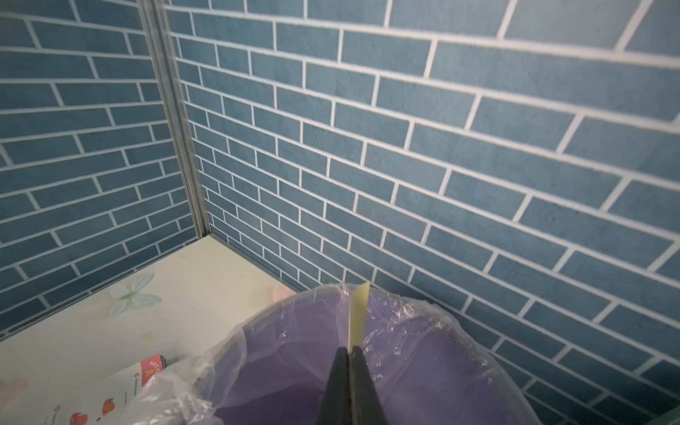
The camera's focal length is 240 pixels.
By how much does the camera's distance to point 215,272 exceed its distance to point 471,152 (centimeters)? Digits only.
32.7
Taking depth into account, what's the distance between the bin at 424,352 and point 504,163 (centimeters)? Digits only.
22.0
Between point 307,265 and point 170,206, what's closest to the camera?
point 307,265
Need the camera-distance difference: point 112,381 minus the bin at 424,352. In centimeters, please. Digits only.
15.9
